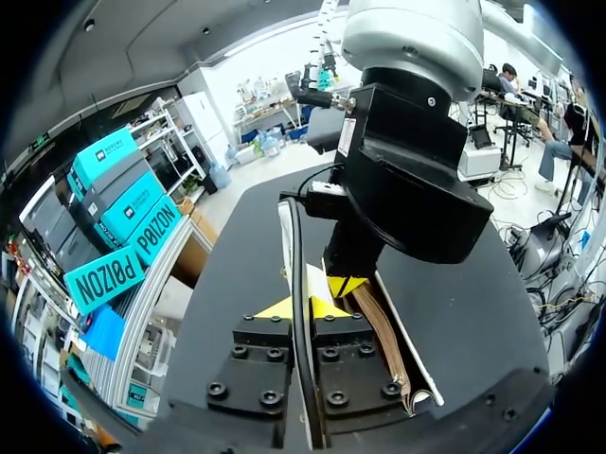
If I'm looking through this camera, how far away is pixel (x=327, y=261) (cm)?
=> Close to 18.3cm.
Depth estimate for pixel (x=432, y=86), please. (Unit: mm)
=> Roughly 75mm.
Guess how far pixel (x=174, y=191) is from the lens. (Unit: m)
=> About 2.919m.
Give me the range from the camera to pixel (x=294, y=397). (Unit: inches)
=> That's 8.1in.
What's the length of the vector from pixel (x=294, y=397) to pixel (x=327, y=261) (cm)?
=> Around 21.6cm, point to point.
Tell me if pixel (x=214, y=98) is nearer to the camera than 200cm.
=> No.
